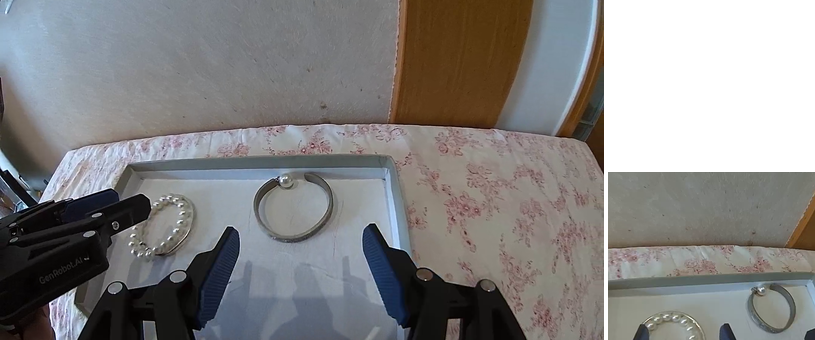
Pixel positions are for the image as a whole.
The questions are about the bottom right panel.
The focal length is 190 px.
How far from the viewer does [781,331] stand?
0.654 feet

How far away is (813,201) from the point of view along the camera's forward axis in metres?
0.272

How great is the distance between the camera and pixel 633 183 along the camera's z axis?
0.199m

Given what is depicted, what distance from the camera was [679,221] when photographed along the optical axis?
0.261m

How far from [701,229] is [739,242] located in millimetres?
76

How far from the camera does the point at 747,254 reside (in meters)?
0.280

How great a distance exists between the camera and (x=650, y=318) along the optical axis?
0.585 feet

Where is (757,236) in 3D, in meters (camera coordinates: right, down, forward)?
(0.079, -0.036, 0.317)

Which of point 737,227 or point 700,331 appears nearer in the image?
point 700,331

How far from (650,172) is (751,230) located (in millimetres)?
182

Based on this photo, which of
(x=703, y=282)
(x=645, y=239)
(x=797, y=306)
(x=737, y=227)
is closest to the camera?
(x=703, y=282)

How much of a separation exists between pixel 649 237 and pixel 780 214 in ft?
0.690

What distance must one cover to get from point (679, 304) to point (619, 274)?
0.284 ft

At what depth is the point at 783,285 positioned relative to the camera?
246 millimetres

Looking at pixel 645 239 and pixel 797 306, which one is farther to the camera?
pixel 645 239

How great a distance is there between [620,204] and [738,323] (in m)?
0.203

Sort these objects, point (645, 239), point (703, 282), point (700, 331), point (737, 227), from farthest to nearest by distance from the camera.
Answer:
1. point (737, 227)
2. point (645, 239)
3. point (703, 282)
4. point (700, 331)

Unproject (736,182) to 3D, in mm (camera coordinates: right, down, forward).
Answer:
(35, -97, 232)

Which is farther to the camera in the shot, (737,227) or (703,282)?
(737,227)

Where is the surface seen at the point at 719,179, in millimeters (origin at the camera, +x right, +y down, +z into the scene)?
(13, -98, 224)

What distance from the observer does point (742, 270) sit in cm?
25.8

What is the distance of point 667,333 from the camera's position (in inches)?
6.81

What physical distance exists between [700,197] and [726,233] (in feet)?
0.269
